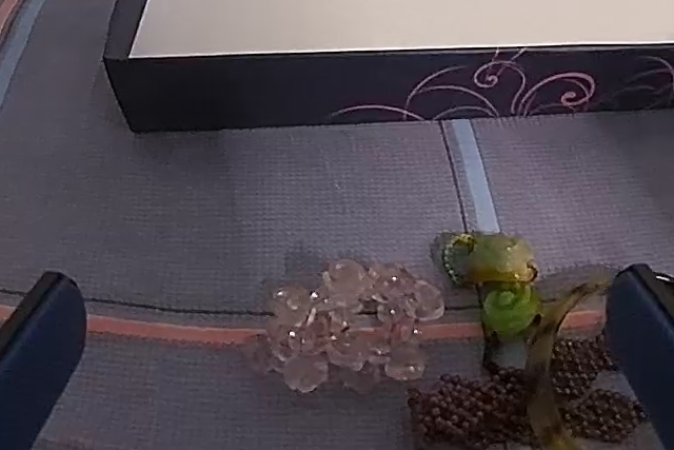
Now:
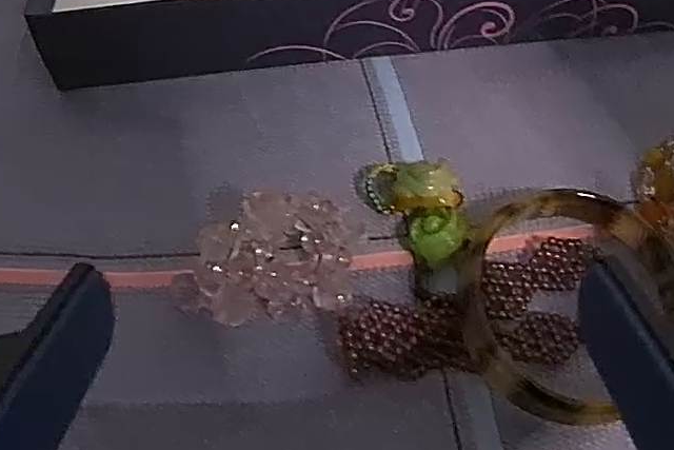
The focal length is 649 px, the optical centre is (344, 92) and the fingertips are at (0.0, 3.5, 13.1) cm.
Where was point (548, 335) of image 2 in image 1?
[609, 413]
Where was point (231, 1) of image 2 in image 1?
[316, 59]
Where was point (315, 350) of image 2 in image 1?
[384, 419]
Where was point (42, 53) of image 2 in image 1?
[117, 94]
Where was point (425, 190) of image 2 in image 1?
[501, 264]
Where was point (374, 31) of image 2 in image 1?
[457, 95]
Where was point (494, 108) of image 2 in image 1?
[571, 181]
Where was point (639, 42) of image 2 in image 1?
out of view
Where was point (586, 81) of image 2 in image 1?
[660, 156]
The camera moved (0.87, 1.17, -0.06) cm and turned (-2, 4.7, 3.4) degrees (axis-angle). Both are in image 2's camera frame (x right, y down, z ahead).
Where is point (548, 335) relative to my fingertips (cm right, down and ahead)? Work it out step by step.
In image 1: (609, 413)
Lens distortion: too large to triangulate
Depth ≈ 14.4 cm
Right of the camera ≈ 4.9 cm
Down from the camera ≈ 5.9 cm
Offset = (right, down, depth) − fingertips = (4.9, 5.9, 14.4) − (0.0, 3.5, 13.1) = (4.9, 2.4, 1.3) cm
Is that point where the fingertips would close? no
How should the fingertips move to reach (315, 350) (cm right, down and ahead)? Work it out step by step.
In image 1: (384, 419)
Lens distortion: too large to triangulate
Depth ≈ 14.2 cm
Right of the camera ≈ -0.7 cm
Down from the camera ≈ 6.0 cm
Offset = (right, down, depth) − fingertips = (-0.7, 6.0, 14.2) − (0.0, 3.5, 13.1) = (-0.7, 2.5, 1.1) cm
Is that point where the fingertips would close? no
